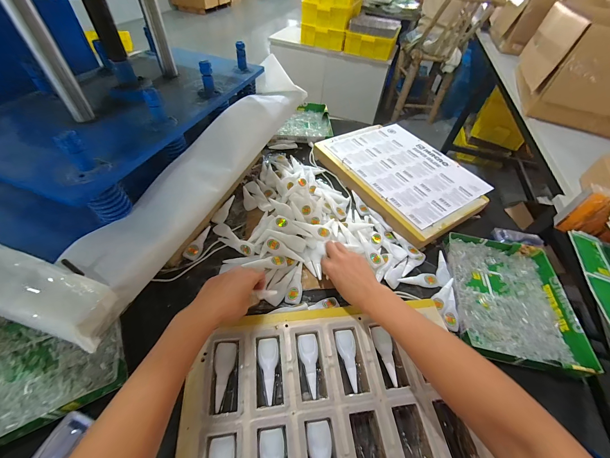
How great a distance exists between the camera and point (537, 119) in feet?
3.414

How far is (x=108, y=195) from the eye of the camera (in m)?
0.336

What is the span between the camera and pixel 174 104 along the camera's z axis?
480 millimetres

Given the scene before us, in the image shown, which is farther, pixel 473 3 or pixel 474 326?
pixel 473 3

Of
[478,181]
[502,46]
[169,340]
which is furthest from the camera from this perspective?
[502,46]

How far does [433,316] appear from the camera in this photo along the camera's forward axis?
0.448m

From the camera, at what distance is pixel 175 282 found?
0.481 metres

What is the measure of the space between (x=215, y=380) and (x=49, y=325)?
20.7 cm

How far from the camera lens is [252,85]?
604mm

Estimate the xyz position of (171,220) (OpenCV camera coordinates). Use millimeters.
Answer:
(-196, -13, 377)

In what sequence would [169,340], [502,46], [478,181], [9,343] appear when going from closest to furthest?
[169,340] < [9,343] < [478,181] < [502,46]

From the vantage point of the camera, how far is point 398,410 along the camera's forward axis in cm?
35.8

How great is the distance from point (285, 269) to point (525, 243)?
54.9 centimetres

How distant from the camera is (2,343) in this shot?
0.397m

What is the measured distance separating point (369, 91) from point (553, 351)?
2288 mm

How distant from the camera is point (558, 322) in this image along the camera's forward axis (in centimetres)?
49.3

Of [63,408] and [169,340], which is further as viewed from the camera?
[63,408]

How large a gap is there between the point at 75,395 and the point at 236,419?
0.230 m

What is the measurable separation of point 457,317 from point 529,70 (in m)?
1.279

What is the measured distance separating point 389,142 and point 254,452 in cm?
79.8

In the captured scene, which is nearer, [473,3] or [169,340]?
[169,340]

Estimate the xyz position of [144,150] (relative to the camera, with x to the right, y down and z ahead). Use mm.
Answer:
(-243, -118, 388)

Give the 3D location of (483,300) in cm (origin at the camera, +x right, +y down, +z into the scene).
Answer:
(36.0, 14.3, 51.7)
